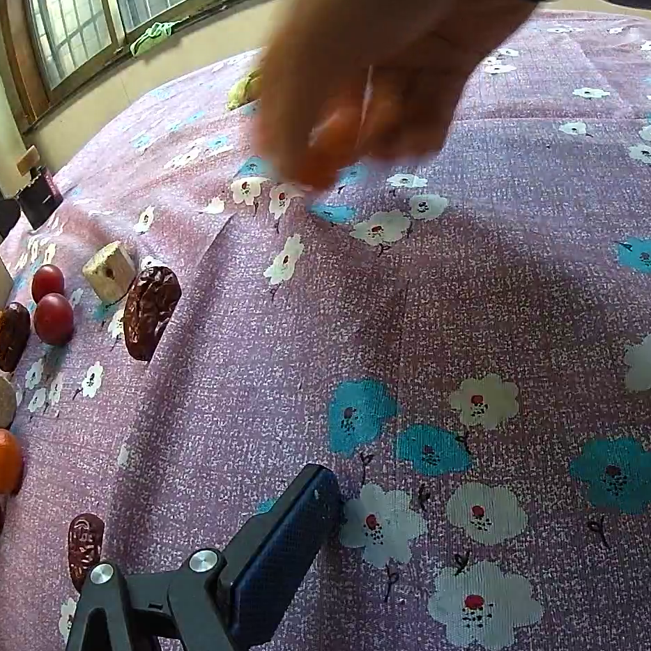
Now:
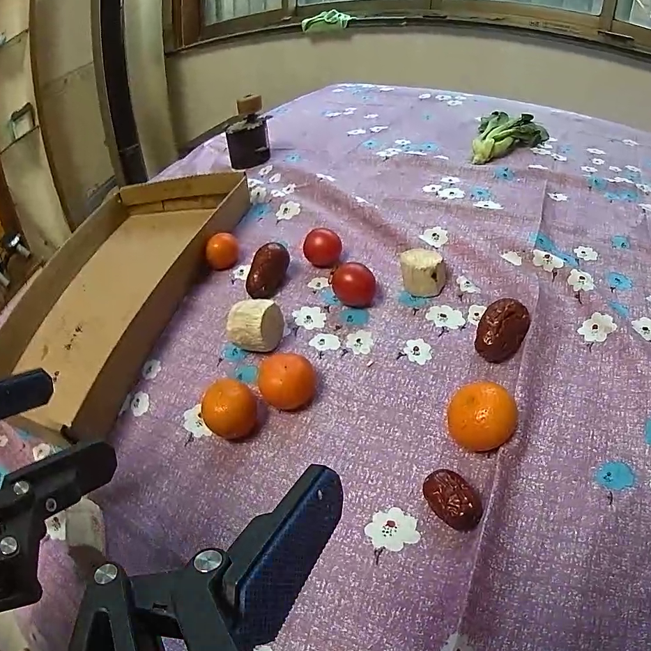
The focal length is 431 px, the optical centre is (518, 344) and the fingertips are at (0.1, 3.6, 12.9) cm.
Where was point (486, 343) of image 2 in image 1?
[133, 343]
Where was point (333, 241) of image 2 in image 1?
[51, 276]
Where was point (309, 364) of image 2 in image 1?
[14, 434]
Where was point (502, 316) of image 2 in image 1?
[138, 297]
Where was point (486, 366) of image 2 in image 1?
[143, 375]
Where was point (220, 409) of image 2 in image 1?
out of view
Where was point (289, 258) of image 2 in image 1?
[28, 312]
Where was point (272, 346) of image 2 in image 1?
[4, 423]
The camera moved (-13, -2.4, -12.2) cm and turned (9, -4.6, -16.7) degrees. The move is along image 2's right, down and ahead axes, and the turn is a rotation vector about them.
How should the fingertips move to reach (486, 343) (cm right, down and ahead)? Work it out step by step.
In image 1: (133, 343)
Lens distortion: too large to triangulate
Depth ≈ 26.0 cm
Right of the camera = (x − centre x) × depth ÷ focal length = (486 − 518) × 26.0 ÷ 431 = -1.9 cm
Down from the camera = (y − centre y) × depth ÷ focal length = (343 − 344) × 26.0 ÷ 431 = -0.1 cm
From the fingertips = (right, down, depth) − fingertips = (-1.9, -0.1, 26.0) − (0.1, 3.6, 12.9) = (-2.0, -3.7, 13.1) cm
Would closing now pinch that exact spot? no
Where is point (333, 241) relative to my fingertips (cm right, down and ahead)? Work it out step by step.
In image 1: (51, 276)
Lens distortion: too large to triangulate
Depth ≈ 30.2 cm
Right of the camera ≈ -14.2 cm
Down from the camera ≈ -7.9 cm
From the fingertips = (right, down, depth) − fingertips = (-14.2, -7.9, 30.2) − (0.1, 3.6, 12.9) = (-14.3, -11.5, 17.3) cm
Would closing now pinch that exact spot? no
